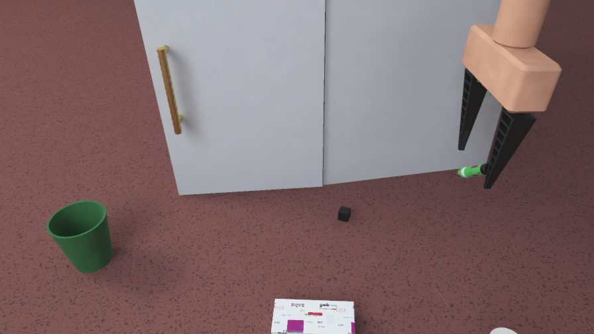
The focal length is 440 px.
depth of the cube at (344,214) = 692 millimeters
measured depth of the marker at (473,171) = 585 millimeters
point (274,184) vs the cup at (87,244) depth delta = 171 millimeters
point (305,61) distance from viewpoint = 634 millimeters
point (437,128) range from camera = 747 millimeters
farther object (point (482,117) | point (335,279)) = point (482,117)
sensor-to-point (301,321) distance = 523 millimeters
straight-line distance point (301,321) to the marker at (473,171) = 297 millimeters
